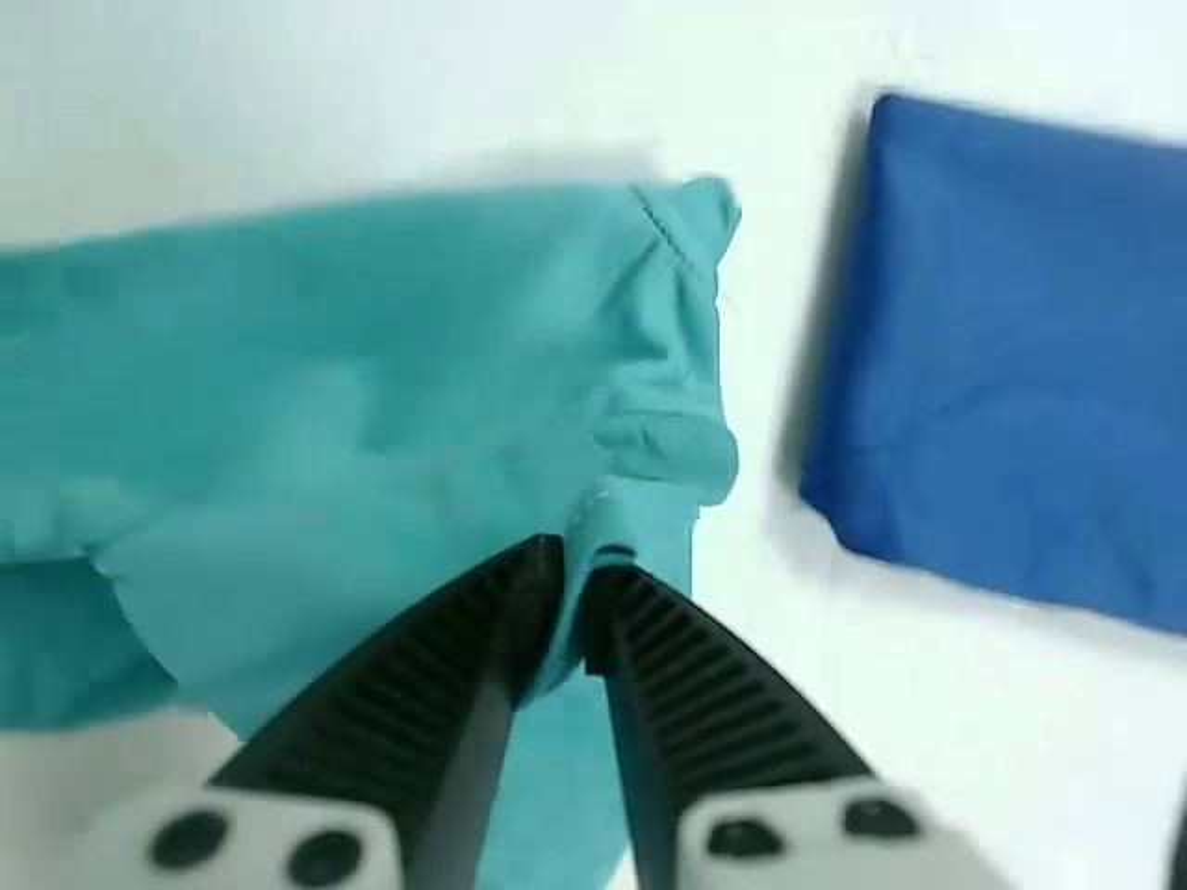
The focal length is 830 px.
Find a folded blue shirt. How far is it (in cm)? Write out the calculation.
Pixel: (1002, 355)
Endpoints: (977, 586), (1061, 126)
Span in the image = sqrt((1061 - 977)^2 + (586 - 126)^2) = 468 px
Actual span ≈ 13.7 cm
Depth = focal length * actual span / span in the image = 830 * 13.7 / 468 = 24.3 cm
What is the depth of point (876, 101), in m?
0.25
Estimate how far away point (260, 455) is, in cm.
23.2
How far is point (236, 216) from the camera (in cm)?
25.5
